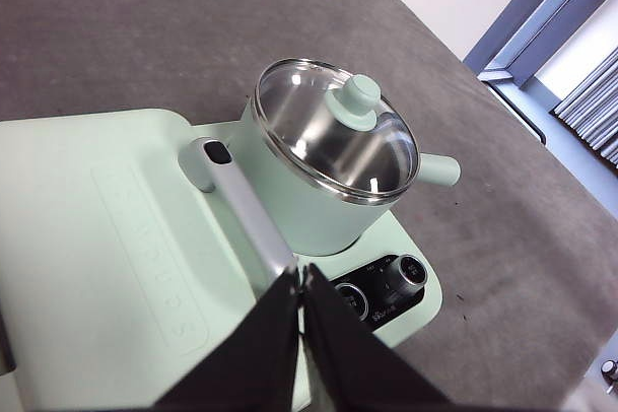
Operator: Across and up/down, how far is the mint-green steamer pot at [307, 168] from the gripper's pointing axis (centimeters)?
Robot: Right by 0.4 cm, then down by 4.6 cm.
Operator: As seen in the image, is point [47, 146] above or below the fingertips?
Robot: Above.
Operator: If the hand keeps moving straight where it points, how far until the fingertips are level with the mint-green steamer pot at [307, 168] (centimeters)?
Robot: Roughly 20.9 cm.
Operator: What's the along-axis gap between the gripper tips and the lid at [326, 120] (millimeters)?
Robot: Roughly 261 mm.
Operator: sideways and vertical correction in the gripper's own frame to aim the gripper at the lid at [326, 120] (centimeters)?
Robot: Right by 1.9 cm, then down by 2.3 cm.
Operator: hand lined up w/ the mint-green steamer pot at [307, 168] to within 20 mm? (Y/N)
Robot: N.
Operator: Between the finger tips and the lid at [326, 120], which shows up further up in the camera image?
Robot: The lid at [326, 120].
